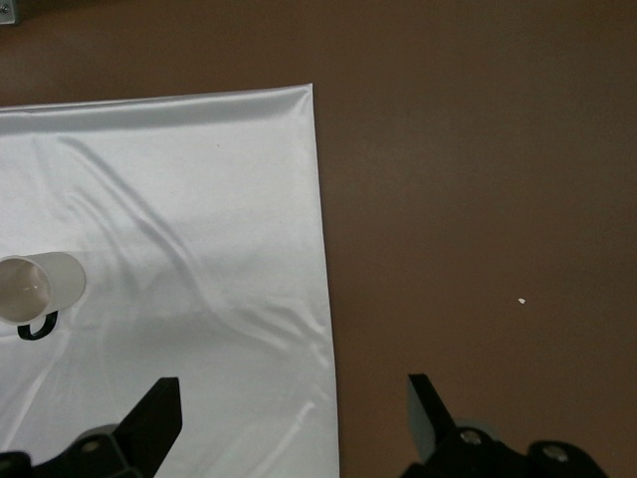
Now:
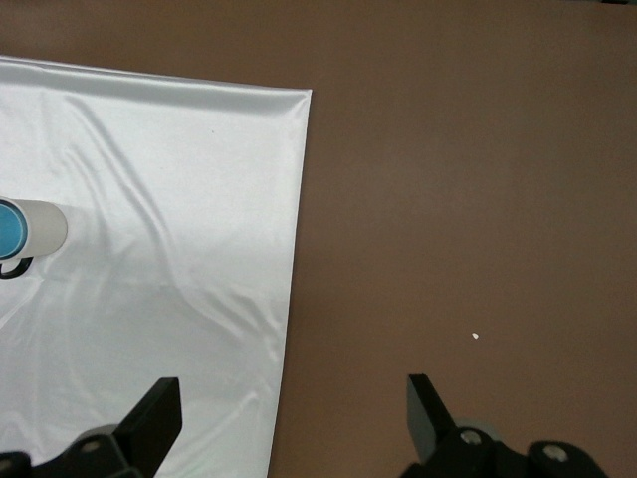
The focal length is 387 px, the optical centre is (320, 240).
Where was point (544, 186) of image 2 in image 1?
[564, 137]
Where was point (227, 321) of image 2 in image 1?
[270, 335]
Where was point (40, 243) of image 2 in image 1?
[62, 295]
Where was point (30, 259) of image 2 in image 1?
[55, 313]
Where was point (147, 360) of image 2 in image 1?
[196, 392]
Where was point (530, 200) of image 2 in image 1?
[553, 154]
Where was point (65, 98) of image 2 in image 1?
[58, 139]
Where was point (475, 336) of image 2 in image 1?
[521, 301]
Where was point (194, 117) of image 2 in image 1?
[196, 134]
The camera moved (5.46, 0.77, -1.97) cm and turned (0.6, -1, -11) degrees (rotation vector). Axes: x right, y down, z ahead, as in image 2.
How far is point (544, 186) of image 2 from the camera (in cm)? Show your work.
In image 1: (564, 137)
Lens distortion: small
With the camera's turn undone = (564, 137) rotated by (-0.6, 1, 11) degrees = (588, 190)
Disparity in x = 588 - 544 = 44 px
Pixels from centre = 588 - 320 = 268 px
Depth = (focal length × move right - pixels from centre × move ahead) / disparity = (387 × 5.46 - 268 × (-1.97)) / 44 = (2113.02 - (-527.96)) / 44 = 2640.98 / 44 = 60.0 cm
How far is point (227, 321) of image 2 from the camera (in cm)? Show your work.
In image 1: (270, 335)
Lens distortion: small
With the camera's turn undone = (270, 335) rotated by (-0.6, 1, 11) degrees = (259, 328)
Disparity in x = 259 - 227 = 32 px
Pixels from centre = 259 - 320 = -61 px
Depth = (focal length × move right - pixels from centre × move ahead) / disparity = (387 × 5.46 - (-61) × (-1.97)) / 32 = (2113.02 - 120.17) / 32 = 1992.85 / 32 = 62.3 cm
